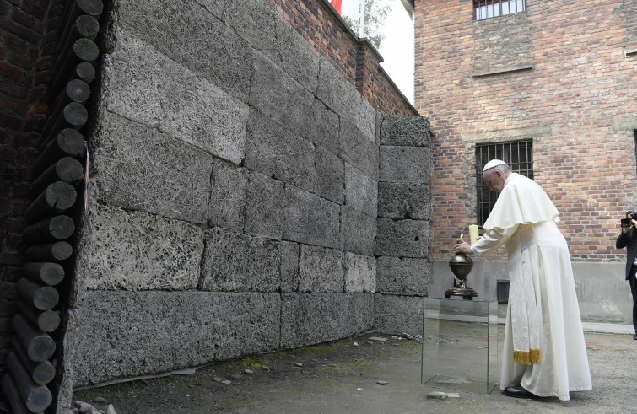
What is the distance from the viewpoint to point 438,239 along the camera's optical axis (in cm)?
1107

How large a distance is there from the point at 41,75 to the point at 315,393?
268 centimetres

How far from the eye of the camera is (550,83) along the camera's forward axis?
10.5 meters

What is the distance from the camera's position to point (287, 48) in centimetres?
457

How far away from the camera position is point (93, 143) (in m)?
2.37

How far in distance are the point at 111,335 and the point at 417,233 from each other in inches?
177

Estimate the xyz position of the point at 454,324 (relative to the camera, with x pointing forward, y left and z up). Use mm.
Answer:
(4027, -1171, -1011)

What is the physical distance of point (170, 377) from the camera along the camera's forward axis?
10.3 ft

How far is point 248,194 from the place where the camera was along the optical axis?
3.90 m

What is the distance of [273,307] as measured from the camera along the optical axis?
4156 millimetres

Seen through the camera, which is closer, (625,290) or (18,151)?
(18,151)

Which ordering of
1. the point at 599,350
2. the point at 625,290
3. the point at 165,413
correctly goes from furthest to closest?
the point at 625,290 > the point at 599,350 > the point at 165,413

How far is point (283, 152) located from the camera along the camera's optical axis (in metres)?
4.41

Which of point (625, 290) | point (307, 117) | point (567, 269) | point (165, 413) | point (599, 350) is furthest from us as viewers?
point (625, 290)

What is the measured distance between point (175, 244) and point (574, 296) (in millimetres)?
3085

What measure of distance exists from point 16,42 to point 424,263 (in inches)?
202

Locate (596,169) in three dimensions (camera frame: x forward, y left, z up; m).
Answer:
(9.85, -5.85, 0.78)

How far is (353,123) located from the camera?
5945 mm

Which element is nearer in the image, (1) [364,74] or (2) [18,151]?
(2) [18,151]

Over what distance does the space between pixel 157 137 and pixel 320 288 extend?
2.51 m

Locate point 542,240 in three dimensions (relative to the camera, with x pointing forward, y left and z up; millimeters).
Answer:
(3707, -1780, -268)

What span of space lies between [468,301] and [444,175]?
766 cm

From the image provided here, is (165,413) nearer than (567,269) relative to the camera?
Yes
